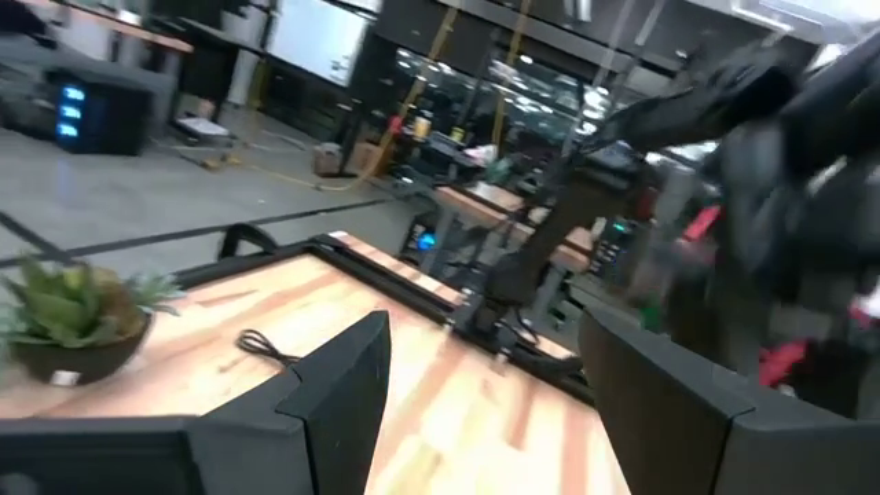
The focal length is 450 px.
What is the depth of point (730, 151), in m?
0.29
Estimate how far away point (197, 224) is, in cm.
256.2
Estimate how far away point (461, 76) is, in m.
4.49
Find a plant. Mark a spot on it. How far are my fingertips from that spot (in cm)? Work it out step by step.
Where the fingertips would meet: pixel (485, 329), depth ~ 11.0 cm
Plant: pixel (84, 308), depth ~ 36.1 cm
Forward = object depth - fingertip depth = 36.1 - 11.0 = 25.1 cm
Right of the fingertips ~ -30.5 cm
Down from the fingertips ~ 2.7 cm
Total distance = sqrt(forward**2 + right**2 + down**2) = sqrt(25.1**2 + (-30.5)**2 + 2.7**2) = 39.6 cm
